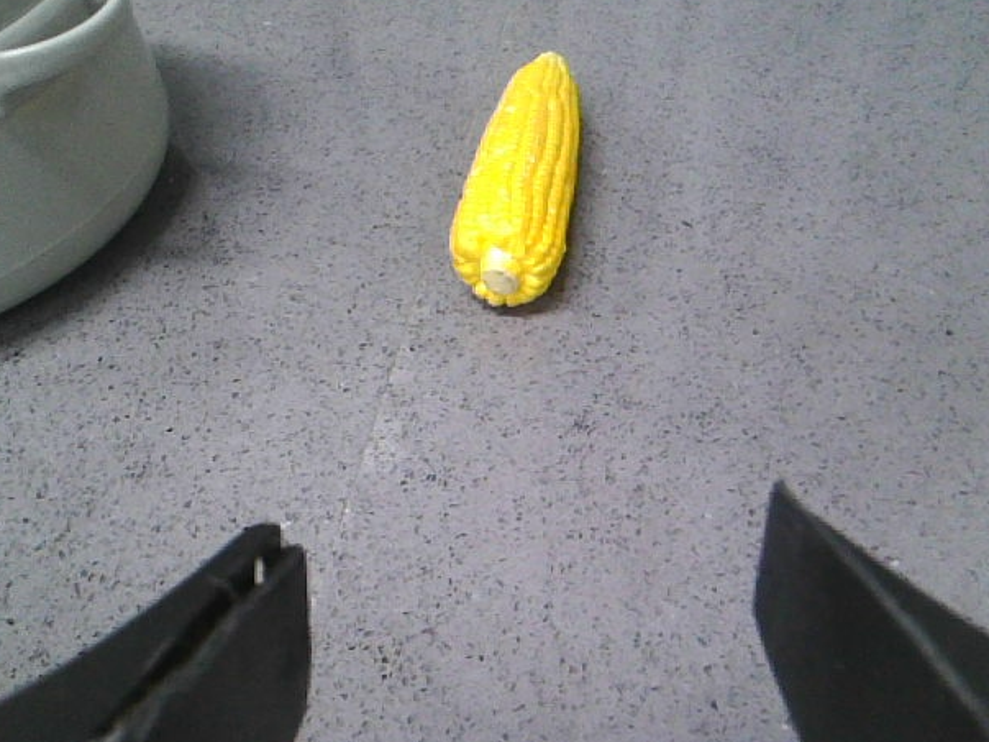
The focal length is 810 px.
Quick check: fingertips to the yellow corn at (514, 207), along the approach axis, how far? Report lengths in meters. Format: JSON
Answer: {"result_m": 0.244}
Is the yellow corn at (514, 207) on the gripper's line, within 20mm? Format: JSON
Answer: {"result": true}
